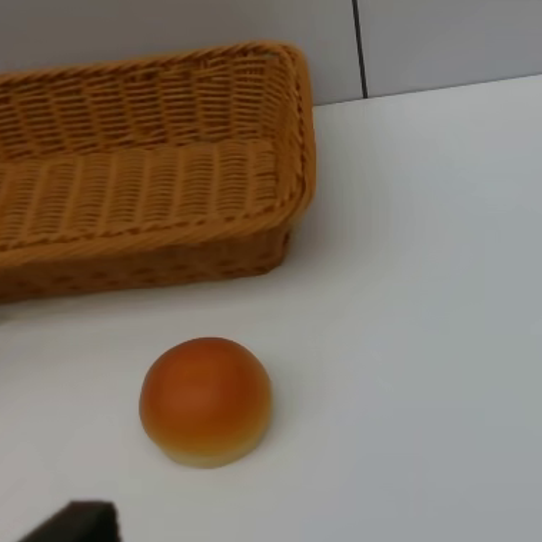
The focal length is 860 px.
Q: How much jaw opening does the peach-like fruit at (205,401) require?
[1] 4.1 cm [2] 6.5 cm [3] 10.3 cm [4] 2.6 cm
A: 2
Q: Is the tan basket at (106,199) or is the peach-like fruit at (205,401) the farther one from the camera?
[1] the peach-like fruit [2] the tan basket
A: 2
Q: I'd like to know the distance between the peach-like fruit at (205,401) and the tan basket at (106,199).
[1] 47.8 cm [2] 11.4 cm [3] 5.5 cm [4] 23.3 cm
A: 4
